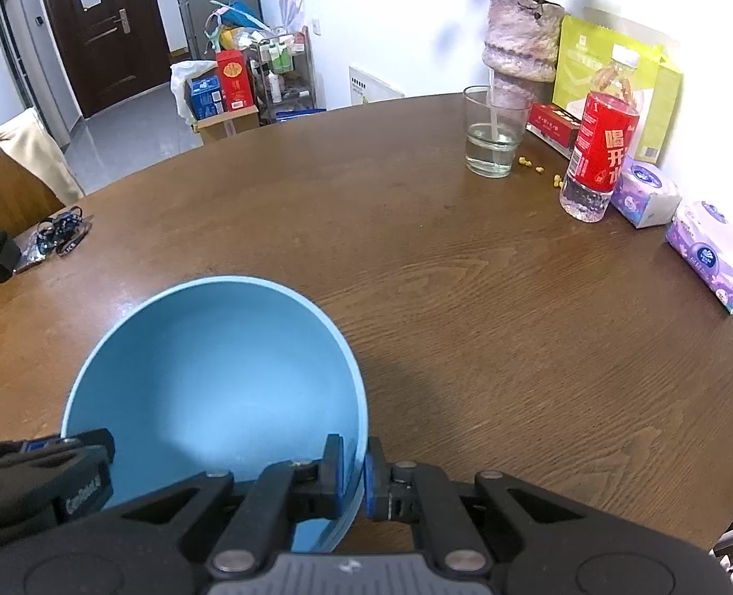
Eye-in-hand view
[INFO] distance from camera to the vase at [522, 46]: 0.480 meters
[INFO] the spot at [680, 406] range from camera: 0.256 meters
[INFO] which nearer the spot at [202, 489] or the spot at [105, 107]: the spot at [202, 489]
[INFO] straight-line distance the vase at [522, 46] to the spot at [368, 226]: 0.405 meters
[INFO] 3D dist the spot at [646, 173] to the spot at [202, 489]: 0.543 meters
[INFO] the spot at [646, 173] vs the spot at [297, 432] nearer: the spot at [297, 432]
